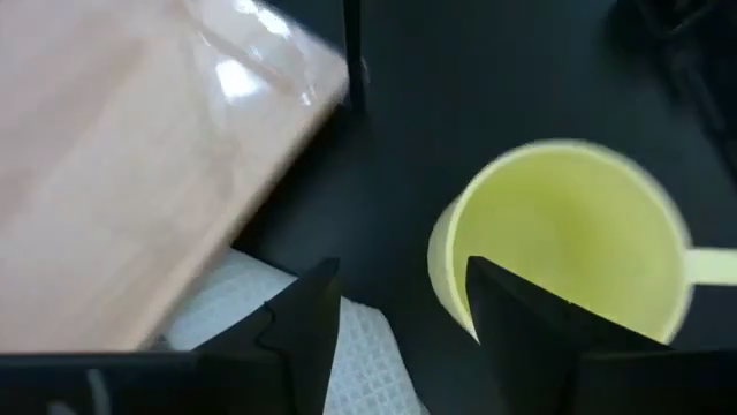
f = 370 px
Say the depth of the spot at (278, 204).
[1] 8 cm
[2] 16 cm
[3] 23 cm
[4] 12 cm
3
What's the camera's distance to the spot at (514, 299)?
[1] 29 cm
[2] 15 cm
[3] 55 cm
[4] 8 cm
4
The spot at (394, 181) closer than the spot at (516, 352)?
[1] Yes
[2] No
2
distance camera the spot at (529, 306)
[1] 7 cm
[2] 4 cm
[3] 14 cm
1
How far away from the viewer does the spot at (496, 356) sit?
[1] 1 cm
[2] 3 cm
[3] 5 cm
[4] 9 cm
4
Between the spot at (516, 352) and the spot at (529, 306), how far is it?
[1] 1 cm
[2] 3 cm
1
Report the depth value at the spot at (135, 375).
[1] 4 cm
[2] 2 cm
1
